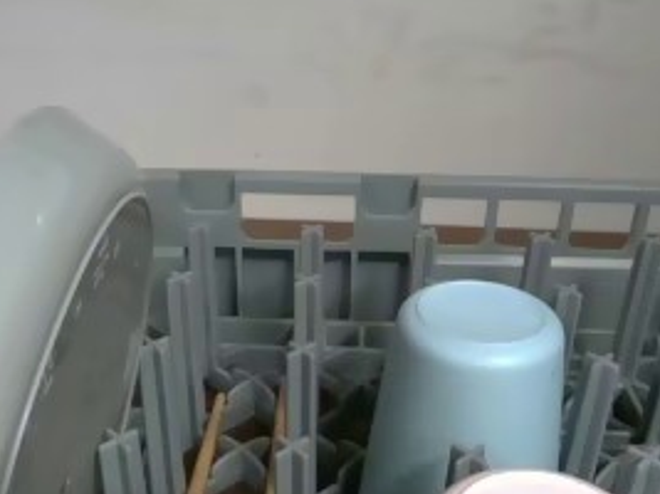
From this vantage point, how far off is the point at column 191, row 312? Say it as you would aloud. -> fourteen inches
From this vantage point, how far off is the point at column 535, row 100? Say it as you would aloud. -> twenty-three inches
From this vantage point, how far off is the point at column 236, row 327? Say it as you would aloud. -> seventeen inches
